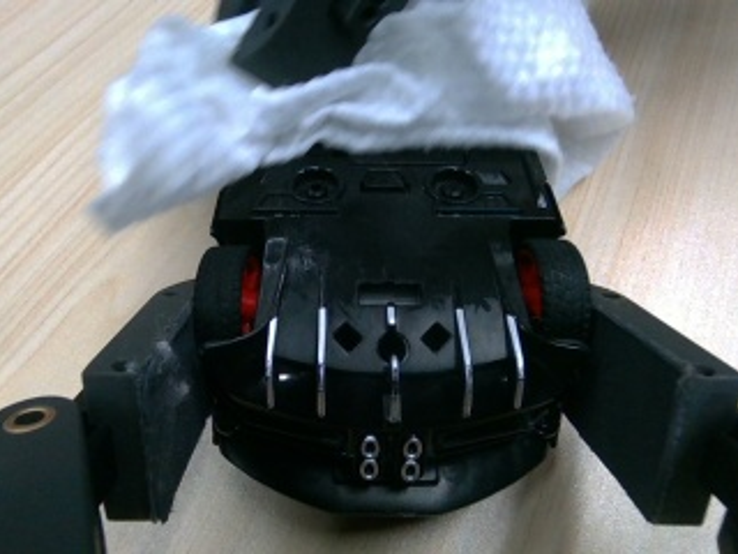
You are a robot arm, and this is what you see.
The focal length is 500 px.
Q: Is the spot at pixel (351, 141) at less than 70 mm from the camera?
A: no
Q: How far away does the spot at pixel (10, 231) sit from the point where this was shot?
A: ~152 mm
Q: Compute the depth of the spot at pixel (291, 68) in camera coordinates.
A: ~95 mm
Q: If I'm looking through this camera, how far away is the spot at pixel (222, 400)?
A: ~80 mm
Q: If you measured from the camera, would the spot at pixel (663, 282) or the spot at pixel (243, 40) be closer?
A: the spot at pixel (243, 40)
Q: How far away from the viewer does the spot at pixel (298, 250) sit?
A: ~79 mm
